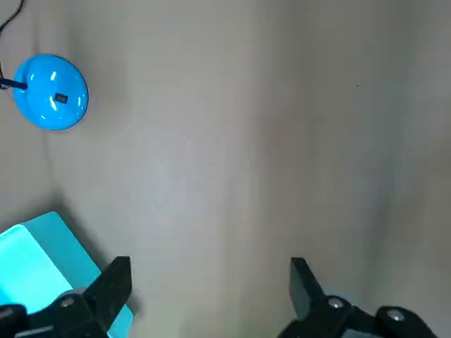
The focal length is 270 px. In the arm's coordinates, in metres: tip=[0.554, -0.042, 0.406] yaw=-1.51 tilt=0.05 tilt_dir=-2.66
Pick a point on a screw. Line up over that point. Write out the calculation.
Screw: pixel (393, 313)
Where the gripper would land: (221, 163)
Gap right in the picture ≈ 0.063 m
Gap up in the picture ≈ 0.015 m (measured in the arm's xy plane; from this camera angle, the point appears below the landing spot)
Picture right, in the arm's axes = (cos(yaw), sin(yaw)) = (cos(-1.51), sin(-1.51)) = (0.061, -0.998)
Picture up, in the arm's axes = (-sin(yaw), cos(yaw)) = (0.998, 0.061)
Move = gap right × picture right + gap up × picture up = 0.063 × (0.061, -0.998) + 0.015 × (0.998, 0.061) = (0.019, -0.062) m
New position = tip + move = (0.554, -0.042) + (0.019, -0.062) = (0.573, -0.104) m
Distance to move = √(0.019² + (-0.062)²) = 0.065 m
Already lined up (within 0.02 m)? 0.065 ≥ 0.02, so no
